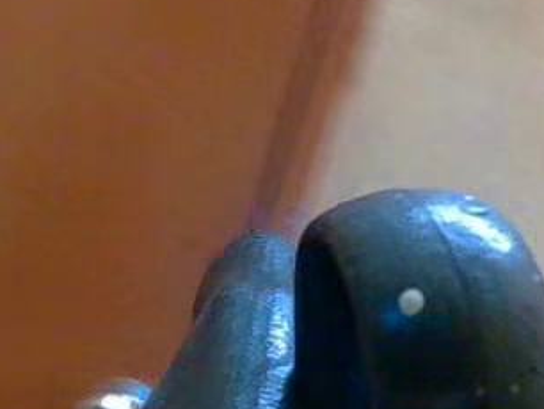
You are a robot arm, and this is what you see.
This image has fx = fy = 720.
For this image, determine the depth of point x=340, y=144. (in centimeters) Round it.
Around 62 centimeters.
For this image, determine the depth of point x=249, y=386. (in centimeters) Round it.
Somewhere near 6 centimeters.
Estimate how far from the lens point x=479, y=230 is. (in centimeters) Round it.
It's 6 centimeters away.
